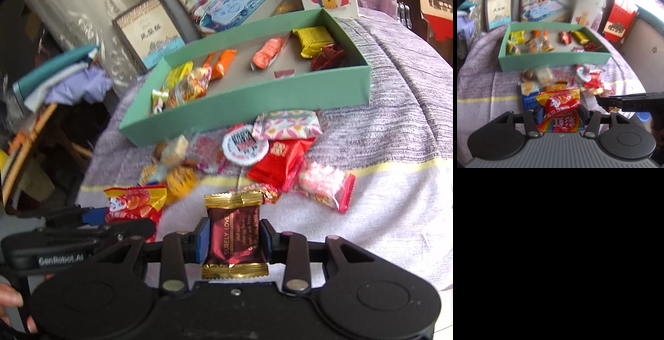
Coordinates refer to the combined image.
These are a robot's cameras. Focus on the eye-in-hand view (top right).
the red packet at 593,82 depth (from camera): 0.269 metres
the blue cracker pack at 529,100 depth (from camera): 0.199 metres
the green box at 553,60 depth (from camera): 0.269 metres
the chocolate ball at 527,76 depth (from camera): 0.236 metres
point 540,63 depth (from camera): 0.261 metres
